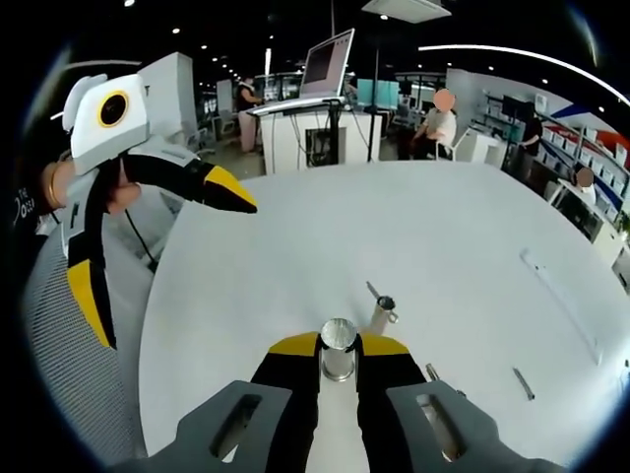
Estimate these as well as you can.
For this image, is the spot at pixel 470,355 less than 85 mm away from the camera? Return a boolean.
false

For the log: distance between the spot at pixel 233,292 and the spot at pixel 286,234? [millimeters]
About 117 mm.

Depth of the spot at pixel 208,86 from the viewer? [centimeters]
Estimated at 323.7 cm.

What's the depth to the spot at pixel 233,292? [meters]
Maybe 0.214 m.

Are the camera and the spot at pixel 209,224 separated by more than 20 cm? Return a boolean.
true

